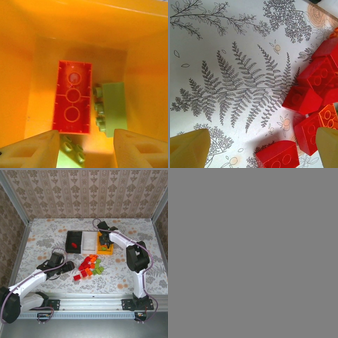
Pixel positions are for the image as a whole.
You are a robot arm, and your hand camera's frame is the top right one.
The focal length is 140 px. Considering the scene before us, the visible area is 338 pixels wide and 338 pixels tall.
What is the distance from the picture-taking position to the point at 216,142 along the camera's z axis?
146 millimetres

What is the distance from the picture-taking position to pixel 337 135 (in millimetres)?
74

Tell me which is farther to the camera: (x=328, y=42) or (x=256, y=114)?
(x=328, y=42)

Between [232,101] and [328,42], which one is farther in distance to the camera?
[328,42]

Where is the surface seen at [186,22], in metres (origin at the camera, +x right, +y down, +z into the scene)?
(-0.062, -0.056, 0.127)

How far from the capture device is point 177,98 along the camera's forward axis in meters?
0.128

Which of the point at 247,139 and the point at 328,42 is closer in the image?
the point at 247,139

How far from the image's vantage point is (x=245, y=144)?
160mm

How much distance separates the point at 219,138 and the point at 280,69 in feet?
0.356

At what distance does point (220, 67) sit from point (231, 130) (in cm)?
7.0

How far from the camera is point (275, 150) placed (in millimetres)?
158

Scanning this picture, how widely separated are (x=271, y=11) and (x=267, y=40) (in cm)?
3.6

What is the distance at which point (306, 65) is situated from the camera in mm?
193

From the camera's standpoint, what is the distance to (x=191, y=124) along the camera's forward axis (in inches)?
5.29

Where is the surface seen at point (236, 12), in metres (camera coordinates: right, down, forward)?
(-0.018, -0.077, 0.146)

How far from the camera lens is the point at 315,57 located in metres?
0.190

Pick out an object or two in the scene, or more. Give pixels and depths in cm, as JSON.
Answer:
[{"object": "red brick", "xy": [277, 155], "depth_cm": 15.1}]

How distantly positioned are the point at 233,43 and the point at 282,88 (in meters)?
0.083
